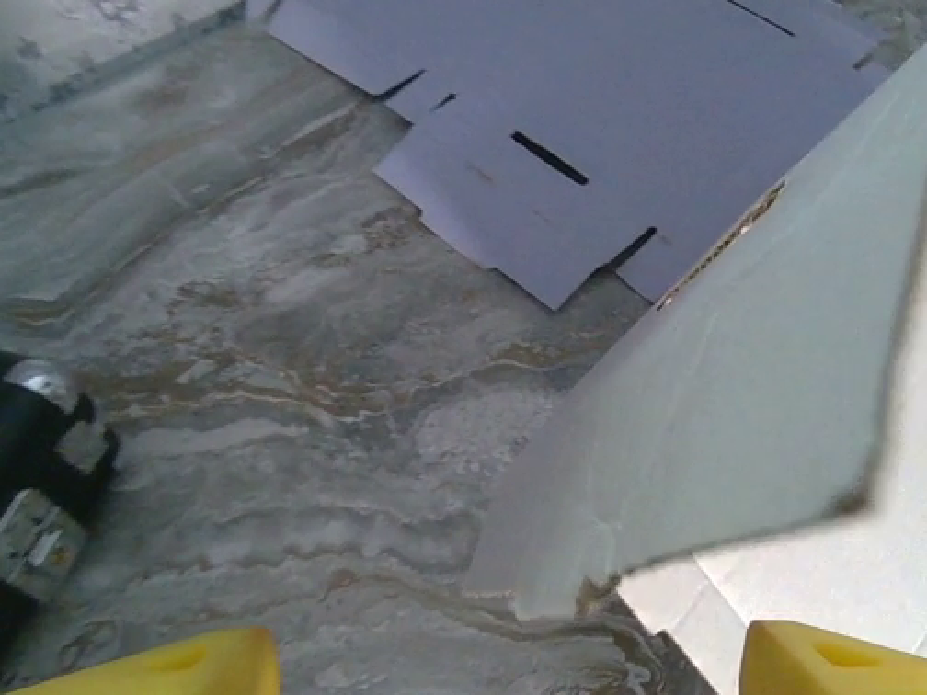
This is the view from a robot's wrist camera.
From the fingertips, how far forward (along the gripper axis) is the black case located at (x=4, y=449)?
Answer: 0.117 meters along the approach axis.
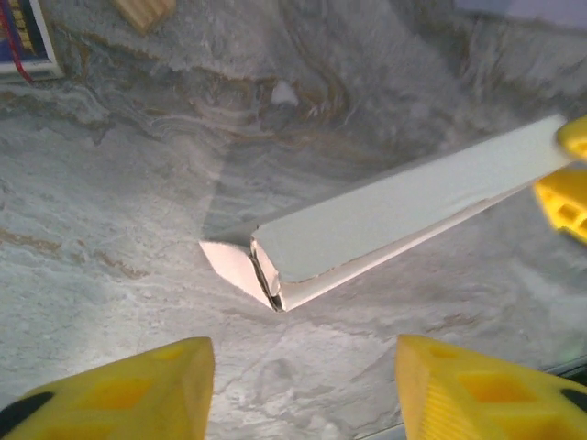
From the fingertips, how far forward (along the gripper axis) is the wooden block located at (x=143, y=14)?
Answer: 0.185 meters along the approach axis.
